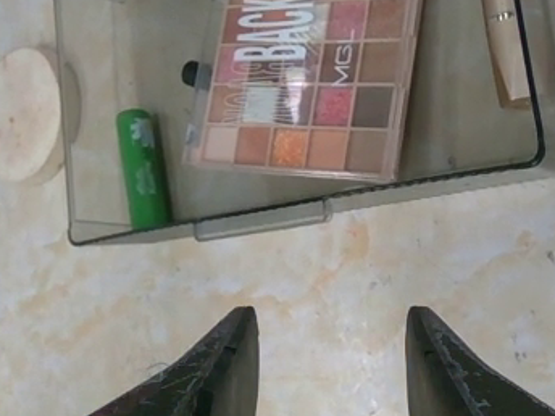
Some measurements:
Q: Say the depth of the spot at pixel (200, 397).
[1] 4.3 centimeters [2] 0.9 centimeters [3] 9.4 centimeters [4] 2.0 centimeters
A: [3] 9.4 centimeters
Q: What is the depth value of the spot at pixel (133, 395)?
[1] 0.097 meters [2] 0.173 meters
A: [1] 0.097 meters
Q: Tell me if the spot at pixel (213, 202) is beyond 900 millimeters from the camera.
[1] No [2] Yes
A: [1] No
